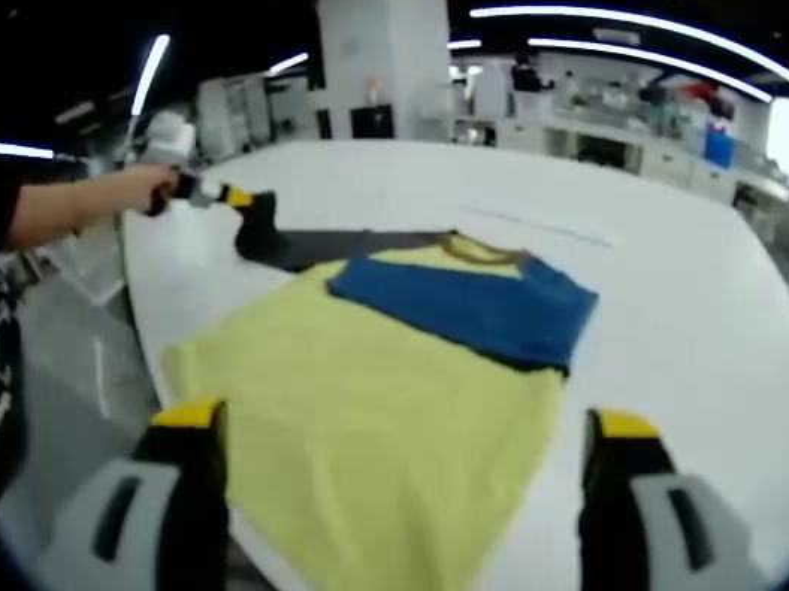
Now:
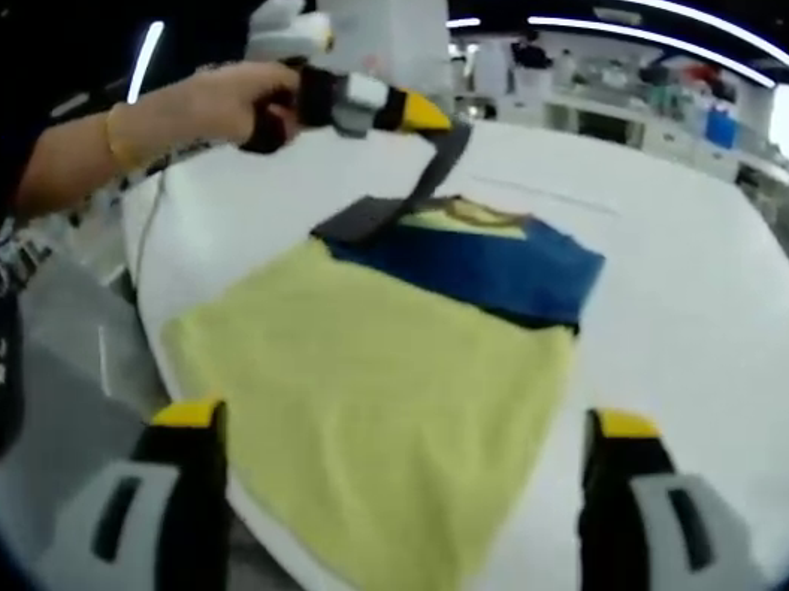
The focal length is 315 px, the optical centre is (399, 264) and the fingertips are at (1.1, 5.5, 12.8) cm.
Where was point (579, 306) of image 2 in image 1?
[570, 348]
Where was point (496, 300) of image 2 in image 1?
[488, 342]
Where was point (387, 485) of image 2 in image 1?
[377, 516]
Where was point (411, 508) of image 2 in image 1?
[400, 539]
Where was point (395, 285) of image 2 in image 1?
[388, 323]
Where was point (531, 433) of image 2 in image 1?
[518, 476]
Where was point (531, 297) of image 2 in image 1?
[523, 339]
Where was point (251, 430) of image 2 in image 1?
[248, 460]
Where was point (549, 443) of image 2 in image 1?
[535, 484]
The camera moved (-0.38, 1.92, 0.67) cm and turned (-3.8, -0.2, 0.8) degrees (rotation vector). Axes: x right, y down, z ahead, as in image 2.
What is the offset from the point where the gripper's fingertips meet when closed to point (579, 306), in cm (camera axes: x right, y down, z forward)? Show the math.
In image 1: (570, 348)
Lens distortion: too large to triangulate
Estimated depth ≈ 25.5 cm
Right of the camera ≈ 16.5 cm
Down from the camera ≈ 3.9 cm
From the fingertips = (right, down, depth) - fingertips = (16.5, 3.9, 25.5) - (1.1, 5.5, 12.8) = (15.4, -1.6, 12.7) cm
Would closing now pinch that exact spot? no
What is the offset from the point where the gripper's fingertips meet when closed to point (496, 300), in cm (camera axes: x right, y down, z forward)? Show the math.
In image 1: (488, 342)
Lens distortion: too large to triangulate
Estimated depth ≈ 28.3 cm
Right of the camera ≈ 9.1 cm
Down from the camera ≈ 3.4 cm
From the fingertips = (right, down, depth) - fingertips = (9.1, 3.4, 28.3) - (1.1, 5.5, 12.8) = (8.0, -2.1, 15.5) cm
Would closing now pinch that exact spot? no
